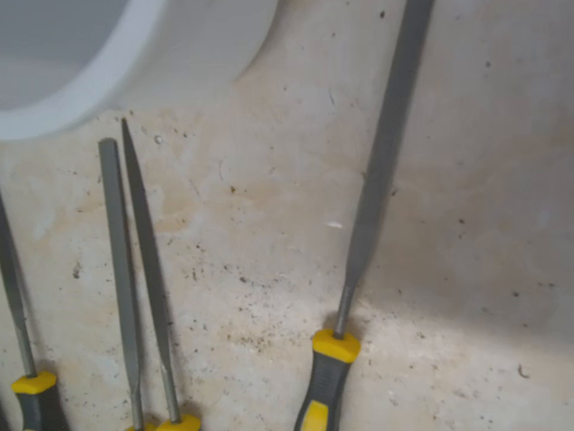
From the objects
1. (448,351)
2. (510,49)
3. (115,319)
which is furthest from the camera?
(115,319)

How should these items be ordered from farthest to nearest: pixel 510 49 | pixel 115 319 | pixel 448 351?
pixel 115 319, pixel 448 351, pixel 510 49

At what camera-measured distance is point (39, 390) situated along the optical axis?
0.639 ft

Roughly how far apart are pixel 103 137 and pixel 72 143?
0.01 m

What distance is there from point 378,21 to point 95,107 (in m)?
0.08

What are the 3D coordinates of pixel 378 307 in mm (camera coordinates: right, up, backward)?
(32, -30, -131)

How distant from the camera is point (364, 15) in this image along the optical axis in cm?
11.4

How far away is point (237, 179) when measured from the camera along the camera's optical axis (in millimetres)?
142

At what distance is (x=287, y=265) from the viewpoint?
0.14m

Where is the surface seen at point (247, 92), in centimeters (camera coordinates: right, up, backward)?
(-1.1, 3.6, -13.3)

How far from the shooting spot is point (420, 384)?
130 millimetres

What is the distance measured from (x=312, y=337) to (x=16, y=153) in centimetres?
13.6

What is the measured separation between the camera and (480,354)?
0.393ft

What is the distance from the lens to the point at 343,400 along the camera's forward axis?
5.65 inches

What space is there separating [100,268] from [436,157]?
0.457 ft

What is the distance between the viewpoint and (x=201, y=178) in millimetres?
148

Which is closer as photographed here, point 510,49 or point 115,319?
point 510,49

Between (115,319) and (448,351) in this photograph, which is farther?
(115,319)

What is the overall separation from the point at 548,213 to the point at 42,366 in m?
0.22

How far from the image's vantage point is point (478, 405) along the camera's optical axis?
0.404ft

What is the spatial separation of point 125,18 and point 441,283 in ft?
0.34

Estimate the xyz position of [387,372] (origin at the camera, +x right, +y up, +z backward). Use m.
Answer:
(0.036, -0.052, -0.134)

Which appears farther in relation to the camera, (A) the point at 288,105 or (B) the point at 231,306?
(B) the point at 231,306
